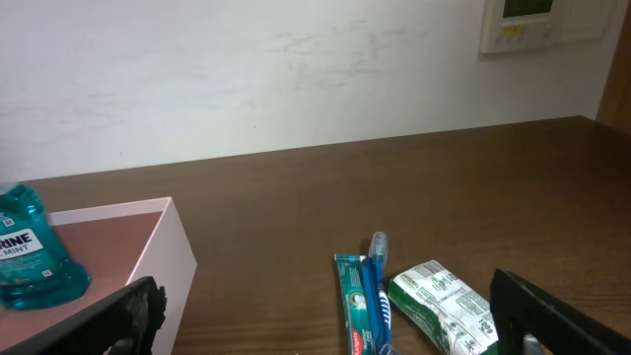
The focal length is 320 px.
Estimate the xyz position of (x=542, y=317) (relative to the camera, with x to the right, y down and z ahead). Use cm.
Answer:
(5.2, 3.2, 7.1)

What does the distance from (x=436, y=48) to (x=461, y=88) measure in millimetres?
93

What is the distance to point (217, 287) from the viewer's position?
33.1 centimetres

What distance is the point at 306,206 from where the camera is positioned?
0.448 metres

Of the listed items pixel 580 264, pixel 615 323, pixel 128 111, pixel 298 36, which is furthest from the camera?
pixel 128 111

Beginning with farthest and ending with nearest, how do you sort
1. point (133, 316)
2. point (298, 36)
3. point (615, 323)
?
point (298, 36) > point (615, 323) > point (133, 316)

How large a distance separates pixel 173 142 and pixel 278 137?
0.202 metres

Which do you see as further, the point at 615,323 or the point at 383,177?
the point at 383,177

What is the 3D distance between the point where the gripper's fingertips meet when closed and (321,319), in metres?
0.212

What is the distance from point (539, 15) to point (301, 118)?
440 mm

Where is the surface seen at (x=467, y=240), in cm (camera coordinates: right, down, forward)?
(17.3, 7.1, 35.6)

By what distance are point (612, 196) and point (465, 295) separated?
300 millimetres

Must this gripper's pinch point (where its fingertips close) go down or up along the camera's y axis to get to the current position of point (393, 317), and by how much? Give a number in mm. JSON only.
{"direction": "down", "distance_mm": 88}

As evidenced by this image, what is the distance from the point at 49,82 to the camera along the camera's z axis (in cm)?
54.5

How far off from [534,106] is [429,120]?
20.8cm

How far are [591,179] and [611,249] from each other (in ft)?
0.503

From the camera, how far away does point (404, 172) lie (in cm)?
50.5

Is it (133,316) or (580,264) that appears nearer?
(133,316)

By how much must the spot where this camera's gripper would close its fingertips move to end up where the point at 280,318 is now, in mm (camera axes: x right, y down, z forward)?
(-29, 94, 196)

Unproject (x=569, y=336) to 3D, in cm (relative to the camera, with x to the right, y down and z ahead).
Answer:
(5.2, 3.2, 6.4)

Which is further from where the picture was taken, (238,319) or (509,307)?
(238,319)

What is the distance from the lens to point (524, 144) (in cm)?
55.1

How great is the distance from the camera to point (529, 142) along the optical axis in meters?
0.556

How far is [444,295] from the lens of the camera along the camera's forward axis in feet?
0.843

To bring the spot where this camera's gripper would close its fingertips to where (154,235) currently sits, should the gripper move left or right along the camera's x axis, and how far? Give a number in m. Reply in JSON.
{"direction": "left", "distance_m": 0.134}

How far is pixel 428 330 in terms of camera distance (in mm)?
252

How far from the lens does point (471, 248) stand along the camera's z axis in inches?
13.57
